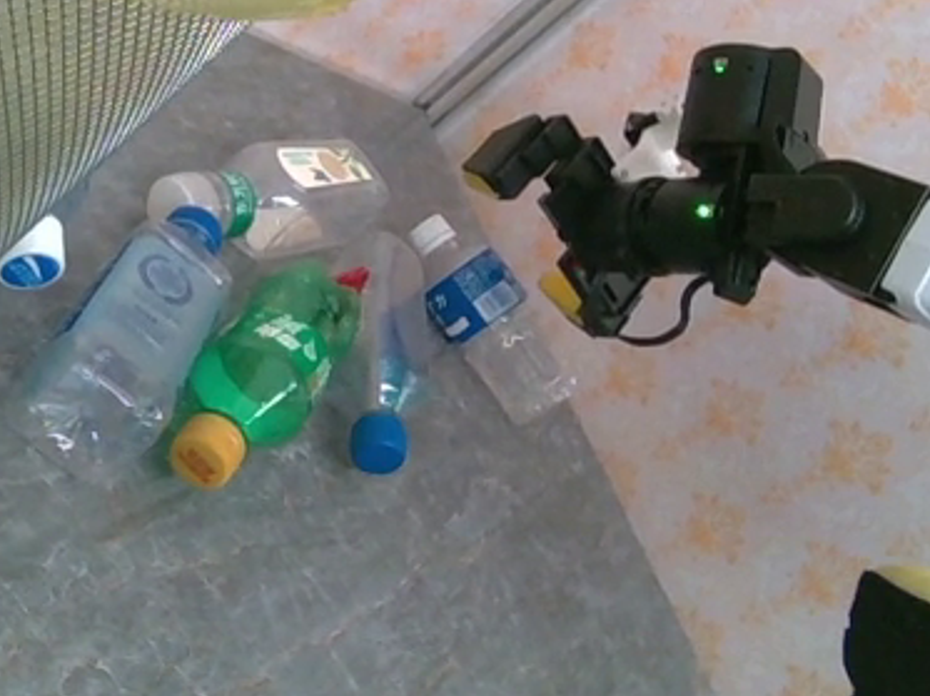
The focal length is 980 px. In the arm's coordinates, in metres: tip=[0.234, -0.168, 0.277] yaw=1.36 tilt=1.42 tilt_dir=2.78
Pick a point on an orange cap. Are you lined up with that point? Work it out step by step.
Orange cap: pixel (208, 452)
Going straight down, the gripper lands: below the image
Error right in the image ≈ 0.122 m
Error up in the image ≈ 0.231 m
Image right, in the arm's axes = (cos(yaw), sin(yaw)) = (cos(1.36), sin(1.36)) = (0.209, 0.978)
Image up, in the arm's axes = (-sin(yaw), cos(yaw)) = (-0.978, 0.209)
Move = error right × image right + error up × image up = 0.122 × (0.209, 0.978) + 0.231 × (-0.978, 0.209) = (-0.200, 0.168) m
Target = tip + move = (0.234, -0.168) + (-0.200, 0.168) = (0.034, 0.000) m
Distance to move = √((-0.200)² + 0.168²) = 0.261 m
Lined up (within 0.02 m)? 0.261 ≥ 0.02, so no
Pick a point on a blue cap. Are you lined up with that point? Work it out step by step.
Blue cap: pixel (380, 447)
Going straight down, the gripper lands: below the image
Error right in the image ≈ 0.229 m
Error up in the image ≈ 0.297 m
Image right, in the arm's axes = (cos(yaw), sin(yaw)) = (cos(1.36), sin(1.36)) = (0.209, 0.978)
Image up, in the arm's axes = (-sin(yaw), cos(yaw)) = (-0.978, 0.209)
Move = error right × image right + error up × image up = 0.229 × (0.209, 0.978) + 0.297 × (-0.978, 0.209) = (-0.243, 0.286) m
Target = tip + move = (0.234, -0.168) + (-0.243, 0.286) = (-0.009, 0.118) m
Distance to move = √((-0.243)² + 0.286²) = 0.375 m
Lined up (within 0.02 m)? 0.375 ≥ 0.02, so no
